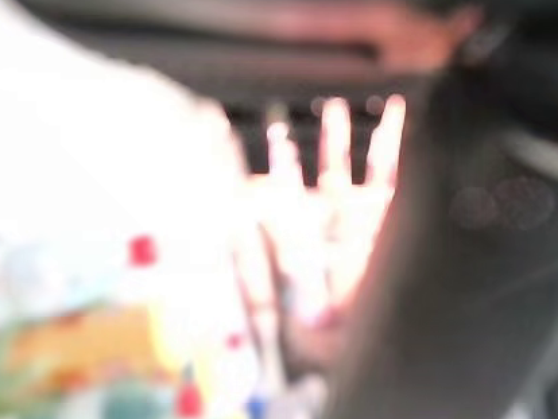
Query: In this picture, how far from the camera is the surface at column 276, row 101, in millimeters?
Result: 74 millimeters.
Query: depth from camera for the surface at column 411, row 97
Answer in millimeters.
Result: 62 millimeters.
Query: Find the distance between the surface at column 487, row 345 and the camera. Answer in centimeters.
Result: 5.7 centimeters.
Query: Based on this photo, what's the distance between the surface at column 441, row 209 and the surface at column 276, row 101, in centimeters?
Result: 3.5 centimeters.
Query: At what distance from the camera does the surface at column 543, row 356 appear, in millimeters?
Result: 55 millimeters.
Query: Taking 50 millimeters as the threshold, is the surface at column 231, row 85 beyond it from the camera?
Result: Yes.
